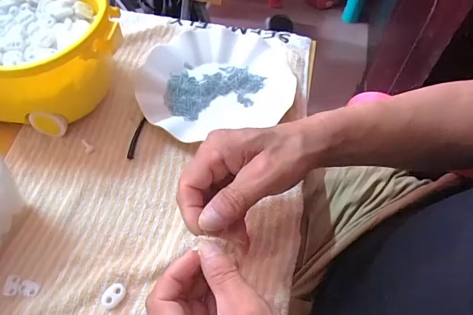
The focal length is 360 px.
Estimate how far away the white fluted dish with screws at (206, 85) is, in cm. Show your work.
Opposite edges: (135, 85), (297, 85)
Real size ≈ 19.8 cm
Size in the image = 297 − 135 = 162 px
Distance from the camera = focal length × real size ÷ size in the image = 360 × 19.8 ÷ 162 = 44.0 cm
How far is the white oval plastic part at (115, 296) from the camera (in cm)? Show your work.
Opposite edges: (122, 284), (104, 307)
Real size ≈ 2.6 cm
Size in the image = √((122 − 104)² + (307 − 284)²) = 29 px
Distance from the camera = focal length × real size ÷ size in the image = 360 × 2.6 ÷ 29 = 32.3 cm
